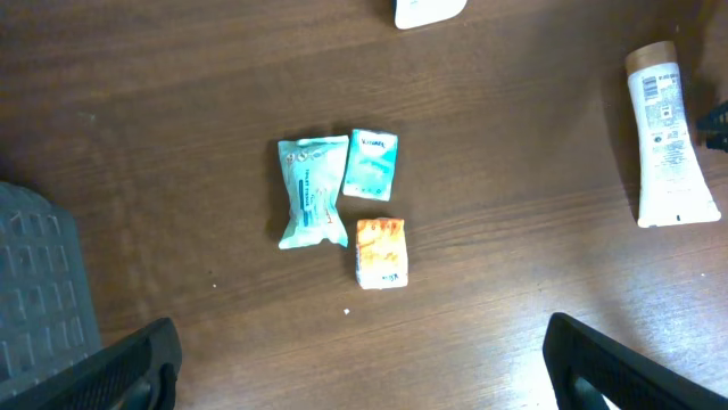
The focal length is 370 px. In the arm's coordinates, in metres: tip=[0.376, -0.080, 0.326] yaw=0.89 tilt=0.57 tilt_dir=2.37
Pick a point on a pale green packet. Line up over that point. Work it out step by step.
Pale green packet: at (312, 157)
Spot straight below the gripper: (348, 266)
Offset right in the picture: about -0.040 m
Offset up in the picture: about 0.117 m
Picture right, in the arm's axes = (cos(yaw), sin(yaw)) = (cos(0.89), sin(0.89)) = (0.629, 0.777)
Picture up, in the arm's axes = (-sin(yaw), cos(yaw)) = (-0.777, 0.629)
Move = offset right * picture right + offset up * picture up = -0.040 * (0.629, 0.777) + 0.117 * (-0.777, 0.629) = (-0.116, 0.043) m
Target = tip + move = (0.376, -0.080) + (-0.116, 0.043) = (0.260, -0.037) m
Length of the move = sqrt((-0.116)^2 + 0.043^2) = 0.124 m
Already lined up (within 0.02 m)? 0.124 >= 0.02, so no
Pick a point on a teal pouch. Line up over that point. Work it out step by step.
Teal pouch: at (372, 155)
Spot straight below the gripper: (348, 266)
Offset right in the picture: about 0.024 m
Offset up in the picture: about 0.124 m
Picture right, in the arm's axes = (cos(yaw), sin(yaw)) = (cos(0.89), sin(0.89)) = (0.629, 0.777)
Picture up, in the arm's axes = (-sin(yaw), cos(yaw)) = (-0.777, 0.629)
Move = offset right * picture right + offset up * picture up = 0.024 * (0.629, 0.777) + 0.124 * (-0.777, 0.629) = (-0.081, 0.097) m
Target = tip + move = (0.376, -0.080) + (-0.081, 0.097) = (0.295, 0.017) m
Length of the move = sqrt((-0.081)^2 + 0.097^2) = 0.126 m
Already lined up (within 0.02 m)? 0.126 >= 0.02, so no
